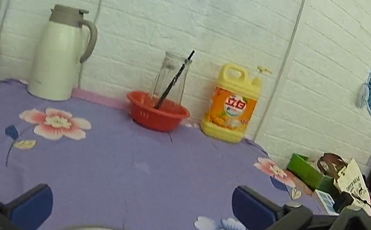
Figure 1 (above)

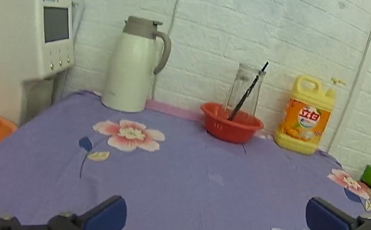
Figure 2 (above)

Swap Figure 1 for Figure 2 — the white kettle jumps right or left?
right

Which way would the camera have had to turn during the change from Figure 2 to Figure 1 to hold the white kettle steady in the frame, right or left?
left

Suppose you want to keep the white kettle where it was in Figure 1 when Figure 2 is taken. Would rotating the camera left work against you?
yes

